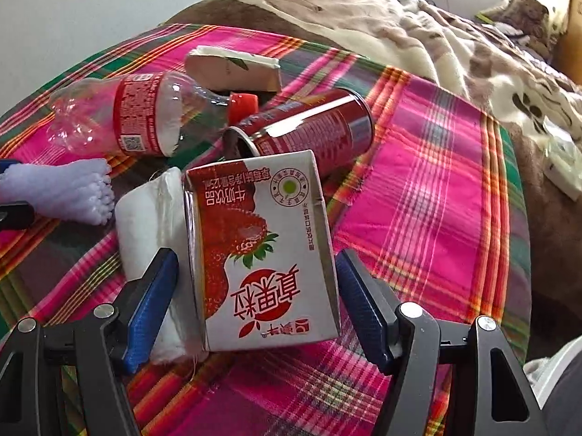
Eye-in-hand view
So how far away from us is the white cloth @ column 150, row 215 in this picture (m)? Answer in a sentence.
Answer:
In camera coordinates, the white cloth @ column 150, row 215 has a depth of 0.139 m.
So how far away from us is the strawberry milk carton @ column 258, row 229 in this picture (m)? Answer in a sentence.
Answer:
In camera coordinates, the strawberry milk carton @ column 258, row 229 has a depth of 0.103 m.
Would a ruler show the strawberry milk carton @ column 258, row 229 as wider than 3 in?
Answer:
Nope.
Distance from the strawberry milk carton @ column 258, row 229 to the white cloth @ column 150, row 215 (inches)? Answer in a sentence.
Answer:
In the real scene, the white cloth @ column 150, row 215 and the strawberry milk carton @ column 258, row 229 are separated by 2.6 in, point to point.
